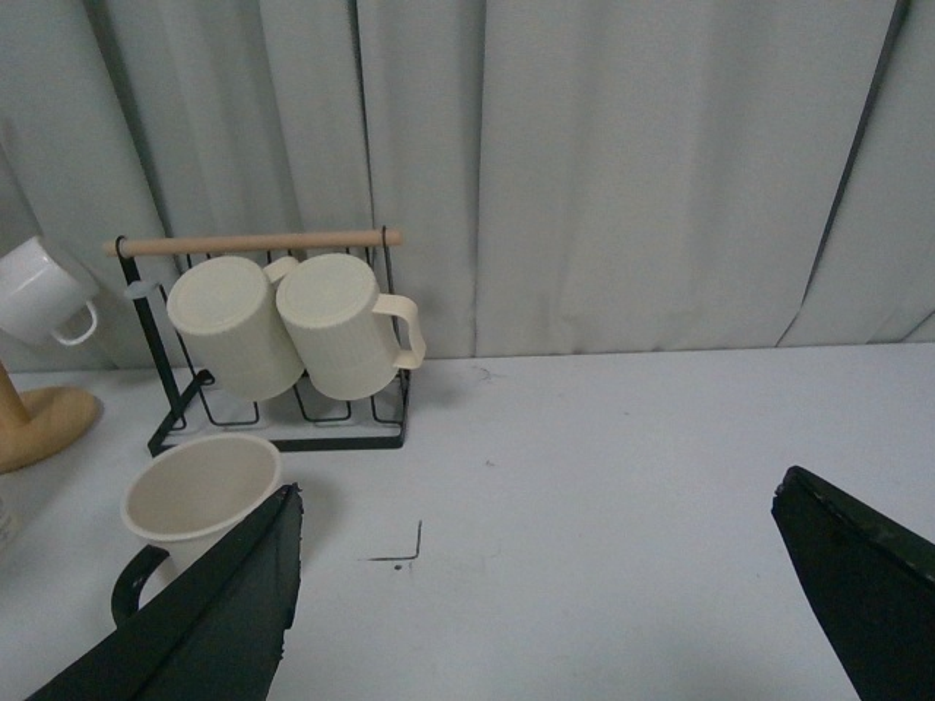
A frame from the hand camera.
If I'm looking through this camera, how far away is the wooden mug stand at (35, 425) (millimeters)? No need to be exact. 528 mm
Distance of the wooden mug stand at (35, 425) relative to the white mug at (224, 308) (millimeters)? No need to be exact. 269 mm
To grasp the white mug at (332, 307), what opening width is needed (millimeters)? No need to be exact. 88 mm
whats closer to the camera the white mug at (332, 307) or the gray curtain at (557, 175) The white mug
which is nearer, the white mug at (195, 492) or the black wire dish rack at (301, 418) The white mug
